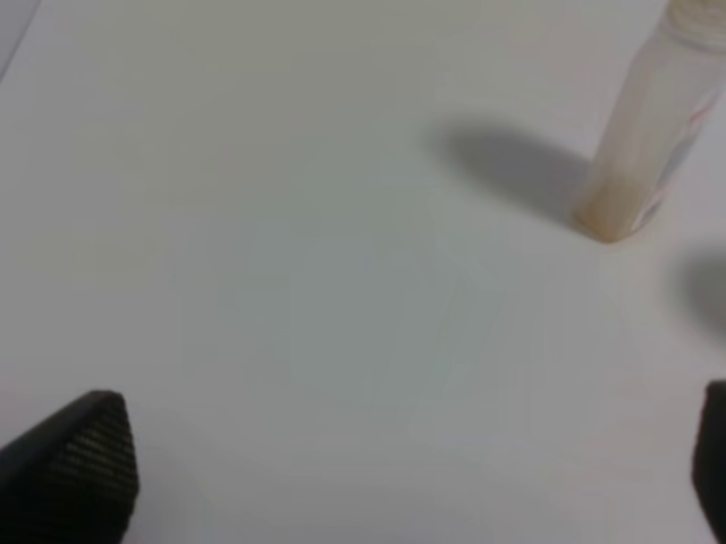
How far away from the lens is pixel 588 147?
42.3 centimetres

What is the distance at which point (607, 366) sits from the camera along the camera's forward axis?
32.9 cm

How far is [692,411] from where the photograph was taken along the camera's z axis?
1.037ft
